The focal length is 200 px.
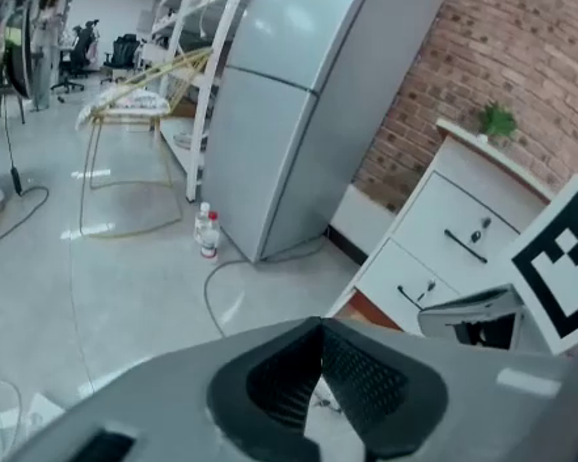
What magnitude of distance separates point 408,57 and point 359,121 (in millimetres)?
388

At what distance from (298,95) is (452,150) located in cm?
39.6

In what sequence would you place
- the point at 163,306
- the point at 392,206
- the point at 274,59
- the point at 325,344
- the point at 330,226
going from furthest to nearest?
the point at 330,226 → the point at 392,206 → the point at 163,306 → the point at 274,59 → the point at 325,344

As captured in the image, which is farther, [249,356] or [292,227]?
[292,227]

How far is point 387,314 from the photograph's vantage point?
18.99 inches

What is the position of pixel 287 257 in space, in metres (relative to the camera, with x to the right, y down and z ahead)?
(-0.007, 0.128, 0.940)

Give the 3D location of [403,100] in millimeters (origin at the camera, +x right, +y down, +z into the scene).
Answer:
(527, -627, 731)

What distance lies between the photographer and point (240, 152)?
0.677 meters

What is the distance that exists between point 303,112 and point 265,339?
0.519 metres

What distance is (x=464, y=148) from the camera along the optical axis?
279 millimetres

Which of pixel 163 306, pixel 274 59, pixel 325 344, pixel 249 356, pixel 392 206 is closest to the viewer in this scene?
pixel 249 356

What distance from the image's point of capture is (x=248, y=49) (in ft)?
1.768

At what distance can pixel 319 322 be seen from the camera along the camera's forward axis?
3.93 inches

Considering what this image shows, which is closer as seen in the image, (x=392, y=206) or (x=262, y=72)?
(x=262, y=72)

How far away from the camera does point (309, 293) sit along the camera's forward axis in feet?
2.678

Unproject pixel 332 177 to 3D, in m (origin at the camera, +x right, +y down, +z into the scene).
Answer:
(0.180, -0.226, 0.803)

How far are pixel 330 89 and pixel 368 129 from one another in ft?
1.212

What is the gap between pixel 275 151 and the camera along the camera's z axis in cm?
55.3

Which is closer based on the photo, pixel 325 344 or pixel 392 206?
pixel 325 344

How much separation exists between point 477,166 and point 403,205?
63.2 cm

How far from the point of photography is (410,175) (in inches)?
31.75

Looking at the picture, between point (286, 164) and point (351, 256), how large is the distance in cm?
72.6

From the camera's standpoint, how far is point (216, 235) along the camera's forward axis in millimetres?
719
